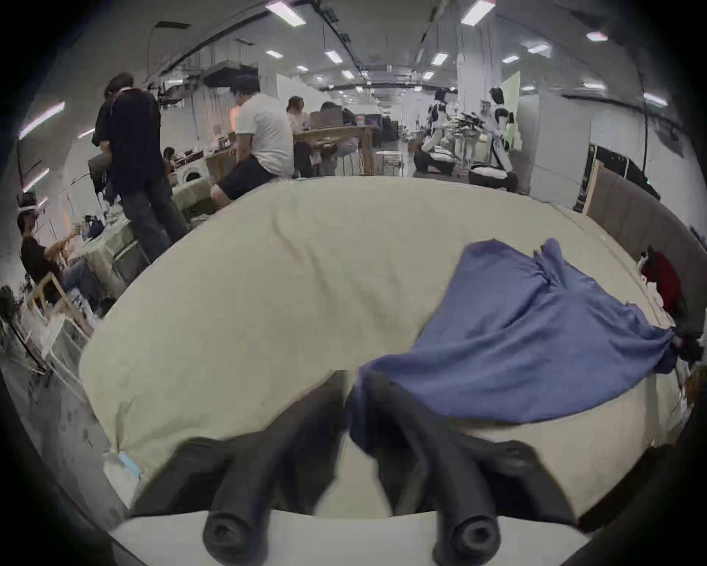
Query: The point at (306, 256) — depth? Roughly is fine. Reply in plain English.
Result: From the lens, the point at (306, 256) is about 40 centimeters away.
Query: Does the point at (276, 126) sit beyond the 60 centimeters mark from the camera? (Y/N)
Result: Y.
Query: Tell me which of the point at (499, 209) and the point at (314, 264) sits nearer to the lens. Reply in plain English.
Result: The nearer to the camera, of the point at (499, 209) and the point at (314, 264), is the point at (314, 264).
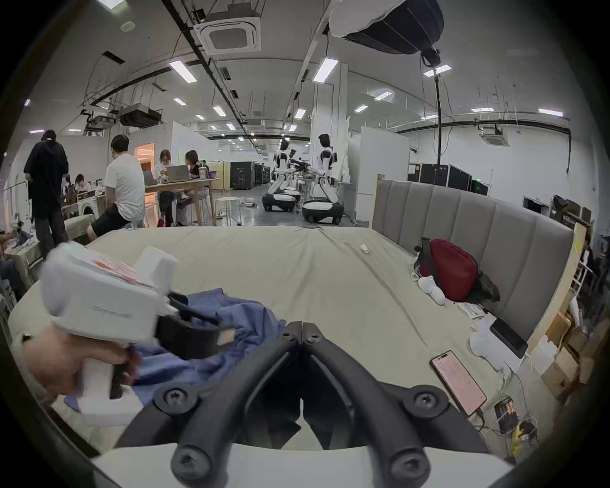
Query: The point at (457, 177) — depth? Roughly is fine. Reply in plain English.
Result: From the lens, the point at (457, 177) is about 277 centimeters away.
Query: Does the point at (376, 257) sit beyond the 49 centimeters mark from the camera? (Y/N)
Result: Y.
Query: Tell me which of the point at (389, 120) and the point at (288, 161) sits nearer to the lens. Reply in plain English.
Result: The nearer to the camera, of the point at (389, 120) and the point at (288, 161), is the point at (288, 161).
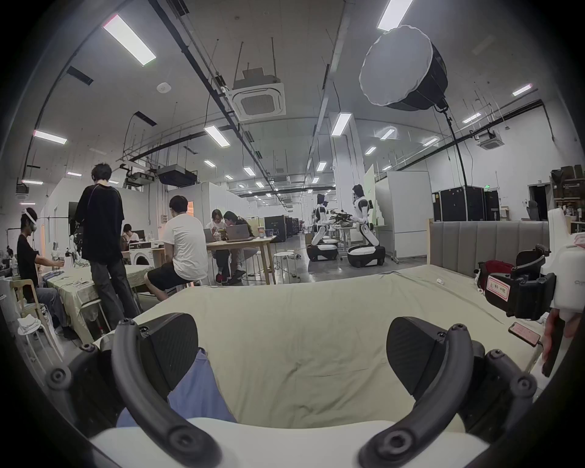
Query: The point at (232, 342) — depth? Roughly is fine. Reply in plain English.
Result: From the lens, the point at (232, 342) is about 54 centimeters away.
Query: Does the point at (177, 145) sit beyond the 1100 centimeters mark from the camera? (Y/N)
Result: N.
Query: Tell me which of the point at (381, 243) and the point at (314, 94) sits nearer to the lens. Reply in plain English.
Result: The nearer to the camera, of the point at (381, 243) and the point at (314, 94), is the point at (381, 243).
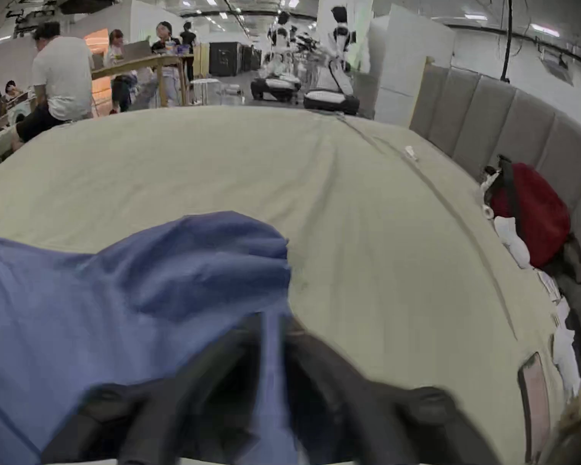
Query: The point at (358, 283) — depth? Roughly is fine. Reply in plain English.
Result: From the lens, the point at (358, 283) is about 22 centimeters away.
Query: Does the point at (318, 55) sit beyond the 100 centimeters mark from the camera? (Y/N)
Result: Y.
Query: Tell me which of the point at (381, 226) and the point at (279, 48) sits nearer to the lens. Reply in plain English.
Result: The nearer to the camera, of the point at (381, 226) and the point at (279, 48), is the point at (381, 226).
